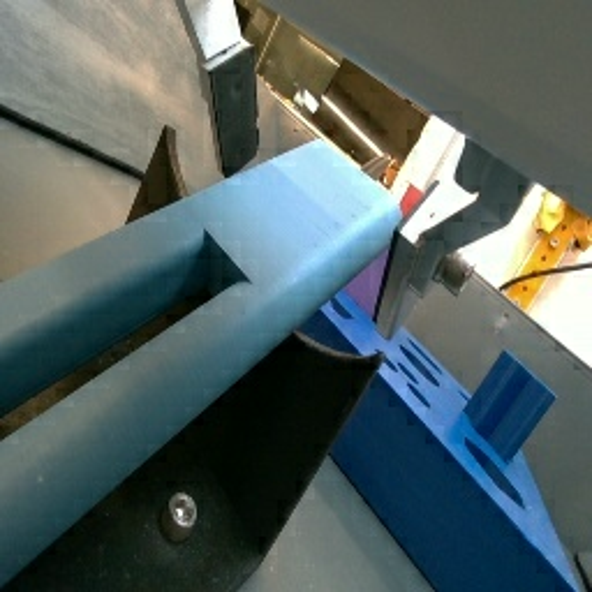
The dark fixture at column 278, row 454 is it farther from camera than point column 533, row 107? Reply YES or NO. YES.
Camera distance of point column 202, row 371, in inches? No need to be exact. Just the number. 4
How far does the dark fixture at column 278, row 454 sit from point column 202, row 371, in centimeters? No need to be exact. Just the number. 5
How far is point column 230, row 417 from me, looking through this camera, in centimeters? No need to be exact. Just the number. 13
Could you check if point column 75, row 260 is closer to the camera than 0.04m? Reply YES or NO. NO.
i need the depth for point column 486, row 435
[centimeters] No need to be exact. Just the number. 27
